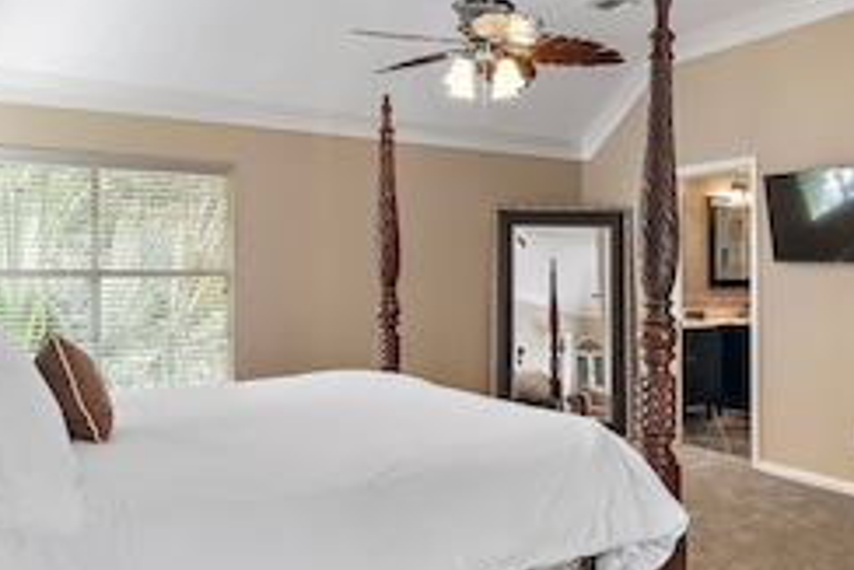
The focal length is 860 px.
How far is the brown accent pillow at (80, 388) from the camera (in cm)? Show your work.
Edge pixels: (50, 333), (103, 442)
Actual size: about 35.3 cm
Apparent size = sqrt((103 - 50)^2 + (442 - 333)^2) = 121 px
Distance from the camera = focal length * actual size / apparent size = 860 * 35.3 / 121 = 250.9 cm
